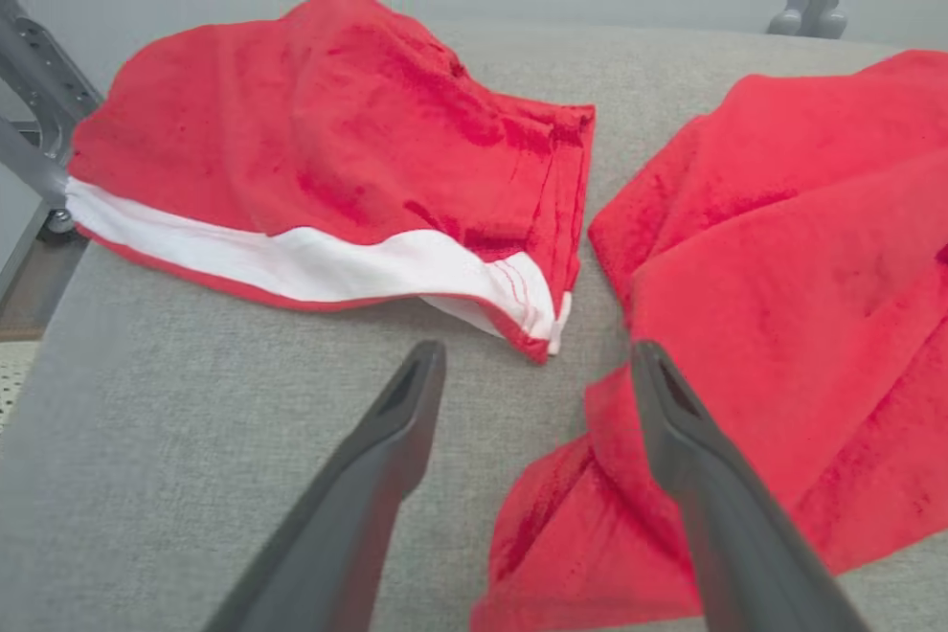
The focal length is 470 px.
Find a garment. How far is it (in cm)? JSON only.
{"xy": [305, 169], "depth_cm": 21.1}
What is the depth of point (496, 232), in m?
0.202
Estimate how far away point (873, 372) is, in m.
0.184
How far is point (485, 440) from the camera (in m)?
0.189
